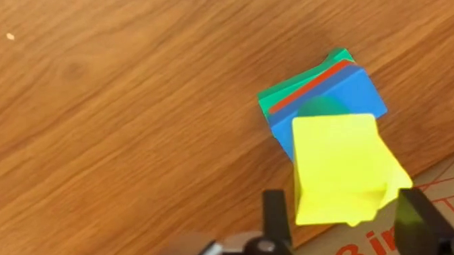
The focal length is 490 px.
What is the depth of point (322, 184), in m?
0.18
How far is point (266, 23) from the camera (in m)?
0.37
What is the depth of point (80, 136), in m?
0.39
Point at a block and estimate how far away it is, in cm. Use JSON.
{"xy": [350, 174], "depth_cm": 18.1}
